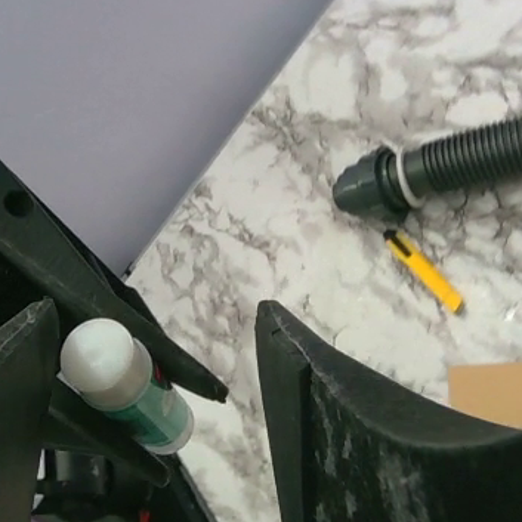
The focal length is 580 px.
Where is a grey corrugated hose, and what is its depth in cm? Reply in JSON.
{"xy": [499, 150], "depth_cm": 44.8}
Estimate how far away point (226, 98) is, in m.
0.777
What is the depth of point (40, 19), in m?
0.626
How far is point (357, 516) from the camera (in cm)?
6.4
